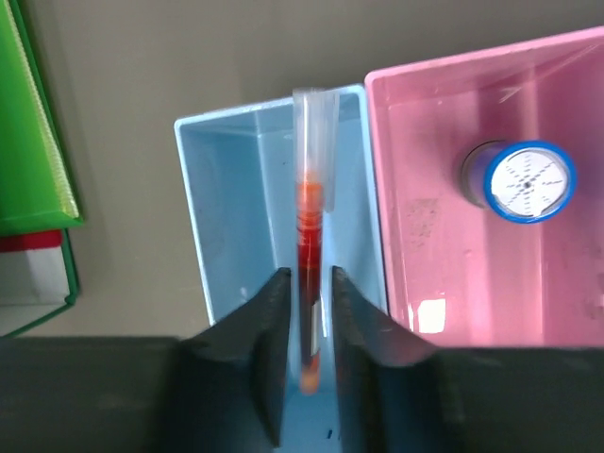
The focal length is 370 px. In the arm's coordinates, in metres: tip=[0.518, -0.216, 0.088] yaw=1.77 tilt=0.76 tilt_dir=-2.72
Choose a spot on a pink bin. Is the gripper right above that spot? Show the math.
Pink bin: at (444, 274)
Going straight down, the gripper lands at: (331, 248)
Error right in the picture ≈ 0.059 m
Error up in the picture ≈ -0.012 m
Picture right, in the arm's axes = (cos(yaw), sin(yaw)) = (cos(1.77), sin(1.77)) = (-0.198, 0.980)
Picture up, in the arm's axes = (-sin(yaw), cos(yaw)) = (-0.980, -0.198)
Move = error right × picture right + error up × picture up = 0.059 × (-0.198, 0.980) + (-0.012) × (-0.980, -0.198) = (0.000, 0.060) m
New position = tip + move = (0.518, -0.216) + (0.000, 0.060) = (0.518, -0.156) m
Distance to move = √(0.000² + 0.060²) = 0.060 m
Lined up (within 0.02 m)? 0.060 ≥ 0.02, so no
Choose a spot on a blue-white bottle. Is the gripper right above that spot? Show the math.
Blue-white bottle: at (528, 182)
Going straight down, the gripper lands at: (331, 248)
Error right in the picture ≈ 0.075 m
Error up in the picture ≈ 0.037 m
Picture right, in the arm's axes = (cos(yaw), sin(yaw)) = (cos(1.77), sin(1.77)) = (-0.198, 0.980)
Picture up, in the arm's axes = (-sin(yaw), cos(yaw)) = (-0.980, -0.198)
Move = error right × picture right + error up × picture up = 0.075 × (-0.198, 0.980) + 0.037 × (-0.980, -0.198) = (-0.051, 0.066) m
New position = tip + move = (0.518, -0.216) + (-0.051, 0.066) = (0.467, -0.150) m
Distance to move = √((-0.051)² + 0.066²) = 0.083 m
Lined up (within 0.02 m)? 0.083 ≥ 0.02, so no
